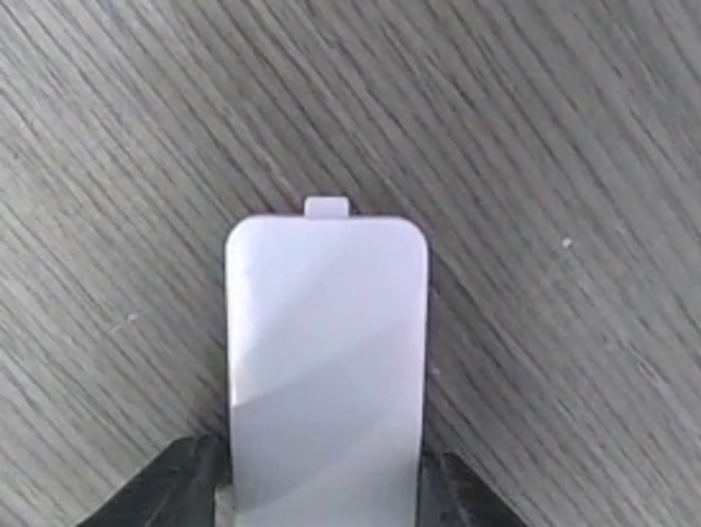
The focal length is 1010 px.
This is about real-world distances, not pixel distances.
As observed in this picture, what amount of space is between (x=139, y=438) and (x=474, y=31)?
7.5 cm

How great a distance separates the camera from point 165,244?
0.138m

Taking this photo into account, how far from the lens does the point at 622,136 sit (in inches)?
5.23

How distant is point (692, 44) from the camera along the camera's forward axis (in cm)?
12.9

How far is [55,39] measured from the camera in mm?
129

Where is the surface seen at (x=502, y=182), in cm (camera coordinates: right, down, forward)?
(2.0, -1.1, 13.5)

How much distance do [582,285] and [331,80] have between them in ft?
0.145

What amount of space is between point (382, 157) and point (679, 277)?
44mm

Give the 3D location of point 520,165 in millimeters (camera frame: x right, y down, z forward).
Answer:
(22, -13, 134)

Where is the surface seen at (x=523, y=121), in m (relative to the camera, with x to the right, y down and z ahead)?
(0.022, -0.018, 0.132)

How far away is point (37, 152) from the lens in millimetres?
134

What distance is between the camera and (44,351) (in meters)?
0.143

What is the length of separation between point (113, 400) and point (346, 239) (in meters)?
0.043

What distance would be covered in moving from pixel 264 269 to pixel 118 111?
0.028 metres

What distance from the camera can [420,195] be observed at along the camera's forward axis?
13.5cm

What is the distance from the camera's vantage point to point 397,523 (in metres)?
0.146

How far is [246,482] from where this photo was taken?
0.144 meters

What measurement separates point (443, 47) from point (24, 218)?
6.1cm
